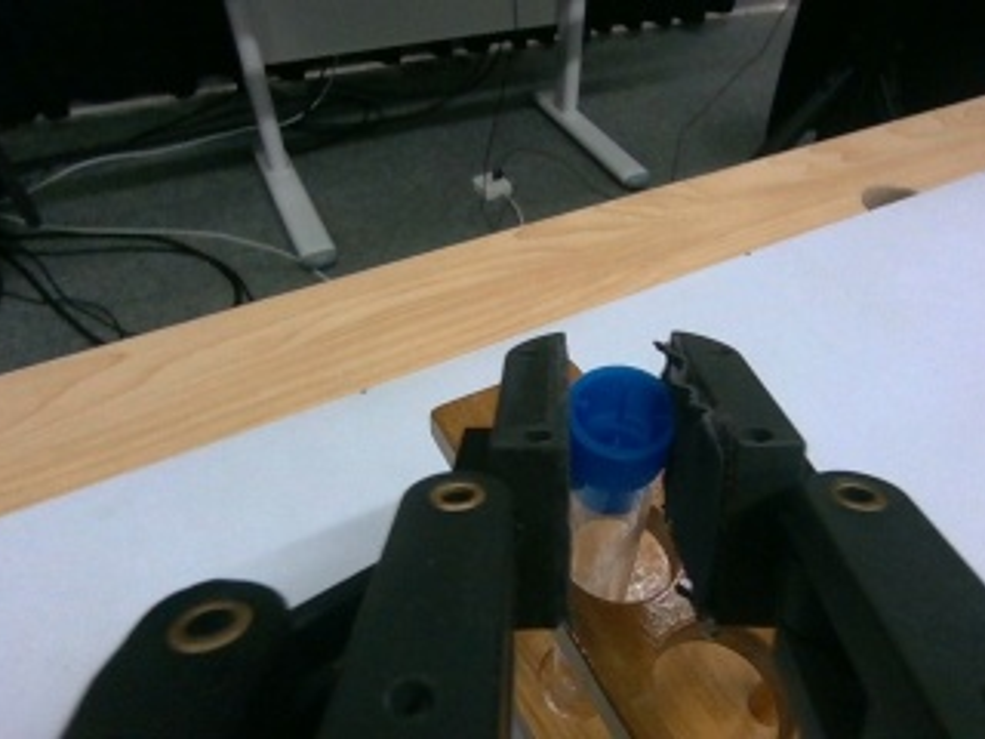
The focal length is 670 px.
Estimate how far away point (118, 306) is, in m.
1.199
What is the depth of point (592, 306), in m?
0.330
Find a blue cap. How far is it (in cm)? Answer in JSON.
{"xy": [620, 404], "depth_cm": 9.1}
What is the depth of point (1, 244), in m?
1.291
